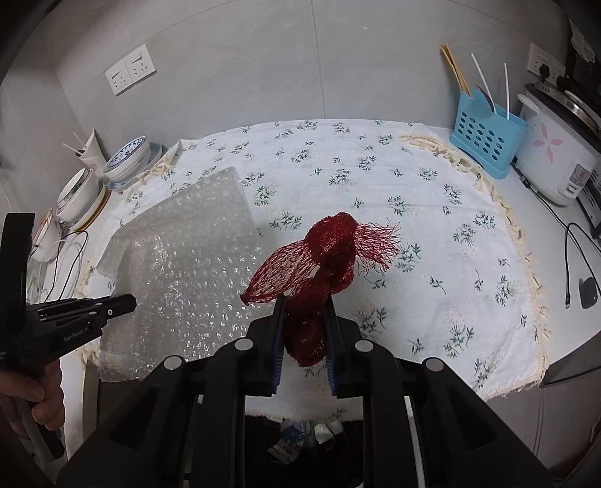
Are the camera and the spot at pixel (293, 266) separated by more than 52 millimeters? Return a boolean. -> true
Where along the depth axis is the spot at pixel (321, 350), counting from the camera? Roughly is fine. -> around 105 millimeters
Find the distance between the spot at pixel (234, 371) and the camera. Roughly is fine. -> around 60 millimeters
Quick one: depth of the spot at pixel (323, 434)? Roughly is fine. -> around 180 millimeters
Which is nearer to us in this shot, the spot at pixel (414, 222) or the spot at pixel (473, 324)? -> the spot at pixel (473, 324)
